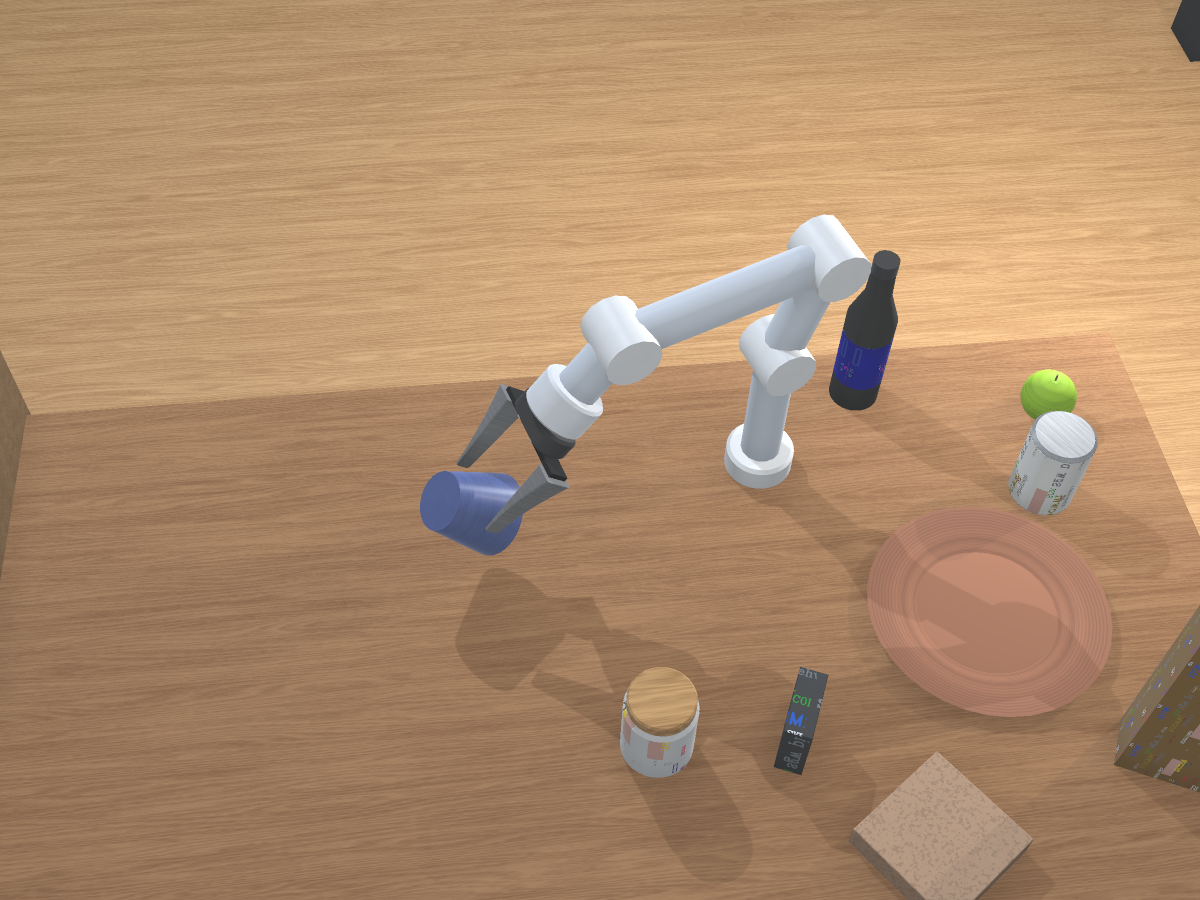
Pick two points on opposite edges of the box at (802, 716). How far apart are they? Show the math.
True size ≈ 10.8 cm
Endpoints: (788, 771), (814, 671)
Size in the image = √((814 − 788)² + (771 − 671)²) = 103 px
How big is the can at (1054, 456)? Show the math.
True size ≈ 12.4 cm
Endpoints: (1027, 510), (1075, 415)
Size in the image = √((1075 − 1027)² + (510 − 415)²) = 106 px
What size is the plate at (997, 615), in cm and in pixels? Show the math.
True size ≈ 26.7 cm
Endpoints: (876, 555), (1102, 668)
Size in the image = √((1102 − 876)² + (668 − 555)²) = 253 px
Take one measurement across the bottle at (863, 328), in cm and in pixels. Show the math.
True size ≈ 5.7 cm
Endpoints: (844, 324), (893, 336)
Size in the image = √((893 − 844)² + (336 − 324)²) = 50 px
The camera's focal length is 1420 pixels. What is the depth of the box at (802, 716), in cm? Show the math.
Depth = focal length × true size ÷ size in the image = 1420 × 10.8 ÷ 103 = 148.9 cm
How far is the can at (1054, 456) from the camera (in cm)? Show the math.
Depth = focal length × true size ÷ size in the image = 1420 × 12.4 ÷ 106 = 166.1 cm
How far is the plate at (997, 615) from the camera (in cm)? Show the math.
Depth = focal length × true size ÷ size in the image = 1420 × 26.7 ÷ 253 = 149.9 cm
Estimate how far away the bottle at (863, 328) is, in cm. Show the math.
Depth = focal length × true size ÷ size in the image = 1420 × 5.7 ÷ 50 = 161.9 cm
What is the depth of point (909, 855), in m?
1.376
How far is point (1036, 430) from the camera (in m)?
1.597
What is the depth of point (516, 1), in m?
3.330
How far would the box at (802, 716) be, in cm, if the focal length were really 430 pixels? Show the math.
Depth = focal length × true size ÷ size in the image = 430 × 10.8 ÷ 103 = 45.1 cm
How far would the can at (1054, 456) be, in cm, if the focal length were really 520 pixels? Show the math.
Depth = focal length × true size ÷ size in the image = 520 × 12.4 ÷ 106 = 60.8 cm
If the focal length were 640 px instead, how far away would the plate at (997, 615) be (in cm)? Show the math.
Depth = focal length × true size ÷ size in the image = 640 × 26.7 ÷ 253 = 67.5 cm
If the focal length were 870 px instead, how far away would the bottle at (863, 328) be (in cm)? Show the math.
Depth = focal length × true size ÷ size in the image = 870 × 5.7 ÷ 50 = 99.2 cm
